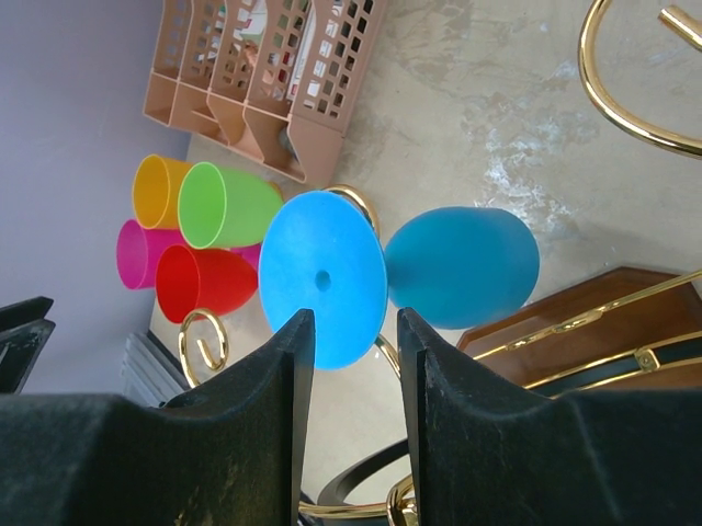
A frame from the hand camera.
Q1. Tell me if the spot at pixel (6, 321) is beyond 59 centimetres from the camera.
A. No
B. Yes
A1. A

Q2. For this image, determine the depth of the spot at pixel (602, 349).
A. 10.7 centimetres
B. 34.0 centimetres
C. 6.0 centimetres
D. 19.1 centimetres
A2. B

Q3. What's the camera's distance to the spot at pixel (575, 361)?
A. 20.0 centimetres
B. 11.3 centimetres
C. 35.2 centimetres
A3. C

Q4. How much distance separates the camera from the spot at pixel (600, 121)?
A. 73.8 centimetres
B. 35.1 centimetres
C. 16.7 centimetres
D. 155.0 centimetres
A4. B

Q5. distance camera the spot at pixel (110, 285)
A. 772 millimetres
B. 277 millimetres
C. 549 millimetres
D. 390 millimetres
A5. A

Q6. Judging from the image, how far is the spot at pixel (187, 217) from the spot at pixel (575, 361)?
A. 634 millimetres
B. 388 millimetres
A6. B

